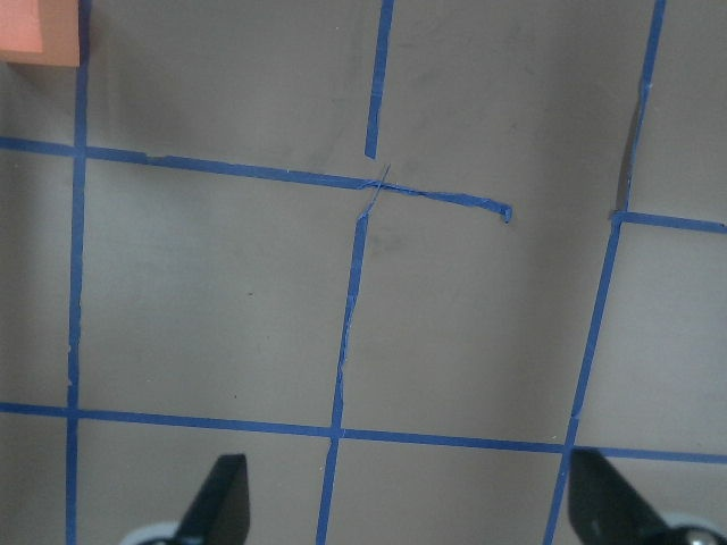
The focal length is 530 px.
Distance from the fingertips to the orange block at x=39, y=28: 39.7 centimeters.
